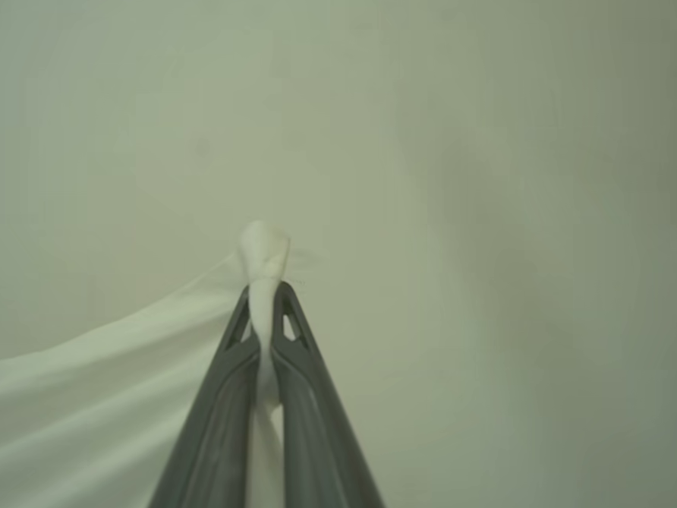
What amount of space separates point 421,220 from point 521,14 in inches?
10.34

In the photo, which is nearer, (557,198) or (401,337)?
(401,337)

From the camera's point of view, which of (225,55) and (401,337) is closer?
(401,337)

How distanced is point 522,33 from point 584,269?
0.881 ft

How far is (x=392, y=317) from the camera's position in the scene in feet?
1.26

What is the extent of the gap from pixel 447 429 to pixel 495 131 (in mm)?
316

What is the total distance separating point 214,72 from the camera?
422 millimetres

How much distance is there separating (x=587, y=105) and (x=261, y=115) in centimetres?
35.5

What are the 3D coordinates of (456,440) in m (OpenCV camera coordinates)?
(0.114, 0.180, 0.365)

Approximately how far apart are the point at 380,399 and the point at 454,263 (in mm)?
158

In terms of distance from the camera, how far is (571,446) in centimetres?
37.5

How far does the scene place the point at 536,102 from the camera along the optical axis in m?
0.45

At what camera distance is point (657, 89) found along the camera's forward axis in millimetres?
464

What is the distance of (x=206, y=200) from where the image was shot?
0.41 metres

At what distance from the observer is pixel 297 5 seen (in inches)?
17.11

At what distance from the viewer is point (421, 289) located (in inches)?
15.56

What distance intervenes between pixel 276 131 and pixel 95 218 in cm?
23.2

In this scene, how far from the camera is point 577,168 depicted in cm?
43.5

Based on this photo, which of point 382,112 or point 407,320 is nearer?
point 407,320

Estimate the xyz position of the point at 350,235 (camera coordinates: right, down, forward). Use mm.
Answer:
(11, -20, 403)

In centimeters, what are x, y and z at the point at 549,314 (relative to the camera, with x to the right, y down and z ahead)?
(21.1, 6.2, 40.3)
